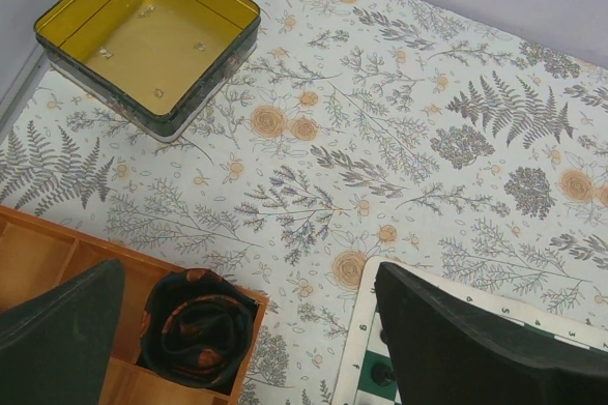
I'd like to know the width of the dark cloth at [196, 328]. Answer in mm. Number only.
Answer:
86
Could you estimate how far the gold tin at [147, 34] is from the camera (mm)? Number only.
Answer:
504
